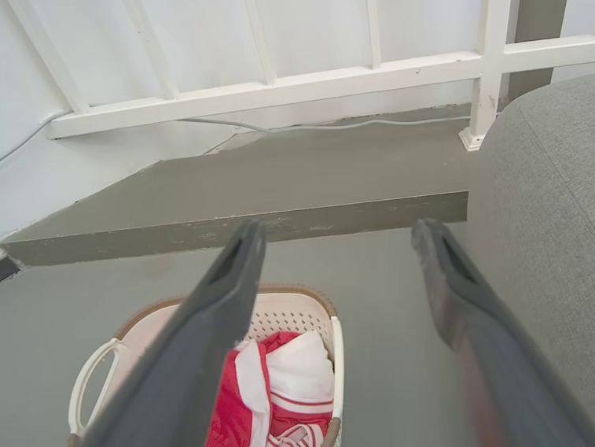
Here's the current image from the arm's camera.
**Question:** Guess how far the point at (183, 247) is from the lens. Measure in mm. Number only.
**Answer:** 805

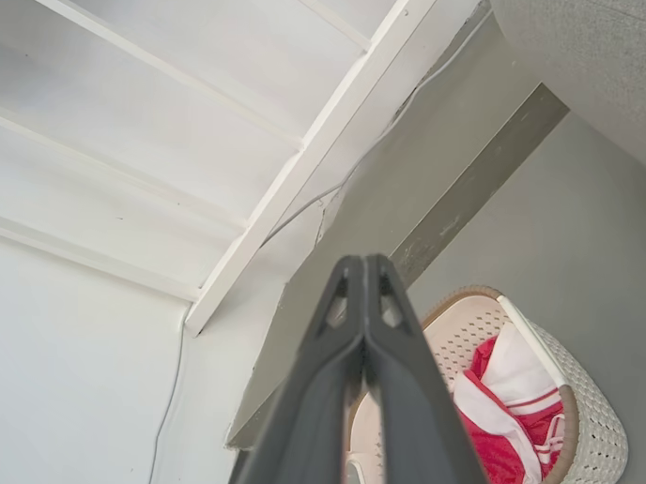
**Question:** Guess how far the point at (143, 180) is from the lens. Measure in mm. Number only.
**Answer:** 799

